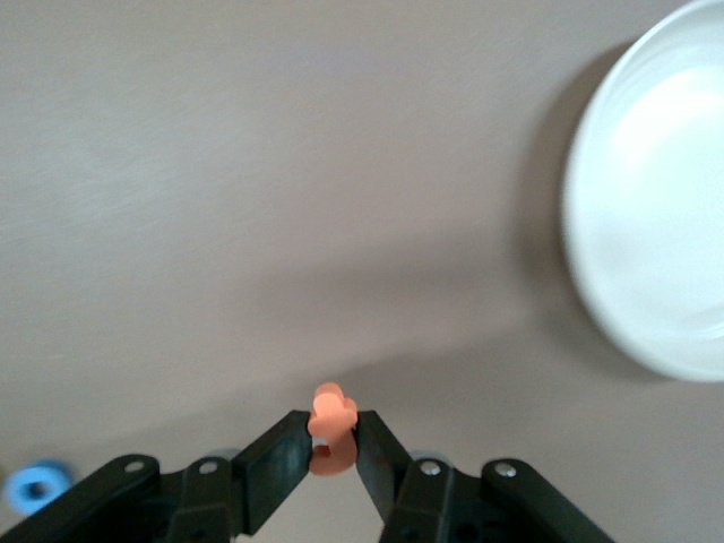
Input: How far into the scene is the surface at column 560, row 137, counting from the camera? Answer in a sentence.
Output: From where the picture was taken, the surface at column 560, row 137 is about 23.3 centimeters away.
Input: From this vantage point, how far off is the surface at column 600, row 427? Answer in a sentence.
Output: From the viewpoint of this photo, the surface at column 600, row 427 is 25.8 centimeters away.
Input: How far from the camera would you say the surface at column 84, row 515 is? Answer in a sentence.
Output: The surface at column 84, row 515 has a depth from the camera of 9.0 centimeters.
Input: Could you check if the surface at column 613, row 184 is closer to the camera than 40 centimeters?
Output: yes
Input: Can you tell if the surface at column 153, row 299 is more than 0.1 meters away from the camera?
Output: yes
